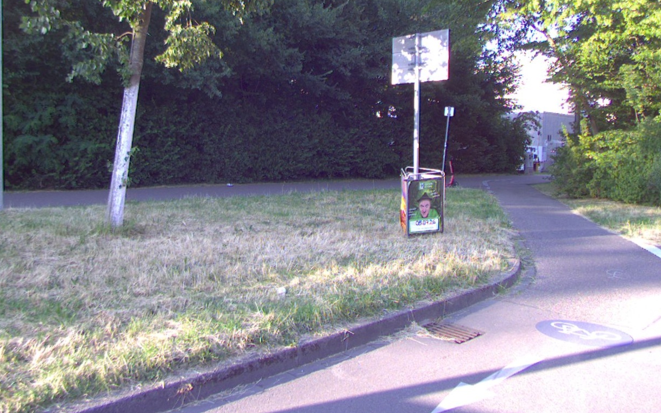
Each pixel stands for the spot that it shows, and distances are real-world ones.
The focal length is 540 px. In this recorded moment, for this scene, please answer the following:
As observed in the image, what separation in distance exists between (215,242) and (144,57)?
2762 millimetres

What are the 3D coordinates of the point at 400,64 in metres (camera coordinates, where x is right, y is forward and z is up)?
(1.14, 9.00, 2.27)

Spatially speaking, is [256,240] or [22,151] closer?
[256,240]

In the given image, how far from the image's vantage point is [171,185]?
56.0ft

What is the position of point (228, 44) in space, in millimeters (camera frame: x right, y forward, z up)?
(-3386, 17376, 5190)

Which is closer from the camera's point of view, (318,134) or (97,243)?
(97,243)

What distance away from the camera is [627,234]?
1048 centimetres

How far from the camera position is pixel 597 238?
9955 millimetres

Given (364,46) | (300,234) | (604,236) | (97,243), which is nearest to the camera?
(97,243)

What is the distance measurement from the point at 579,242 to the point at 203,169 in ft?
41.0

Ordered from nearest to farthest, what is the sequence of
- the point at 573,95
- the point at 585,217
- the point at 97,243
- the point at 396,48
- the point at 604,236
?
the point at 97,243
the point at 396,48
the point at 604,236
the point at 585,217
the point at 573,95

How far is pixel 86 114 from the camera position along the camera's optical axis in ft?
48.9

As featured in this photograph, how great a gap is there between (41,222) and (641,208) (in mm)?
13390

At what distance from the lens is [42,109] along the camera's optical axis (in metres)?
13.9

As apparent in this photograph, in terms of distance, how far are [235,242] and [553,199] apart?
42.3 feet

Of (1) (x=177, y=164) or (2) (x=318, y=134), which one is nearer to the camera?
(1) (x=177, y=164)

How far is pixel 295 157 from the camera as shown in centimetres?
2114

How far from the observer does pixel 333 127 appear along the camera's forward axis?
2278 cm

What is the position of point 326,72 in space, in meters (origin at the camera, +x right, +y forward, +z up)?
(-0.18, 20.87, 5.06)

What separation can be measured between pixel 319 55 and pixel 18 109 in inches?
439

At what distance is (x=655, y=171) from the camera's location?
15.4 meters

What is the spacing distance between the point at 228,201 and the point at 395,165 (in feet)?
47.6

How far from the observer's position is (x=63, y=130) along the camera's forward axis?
14.8 meters
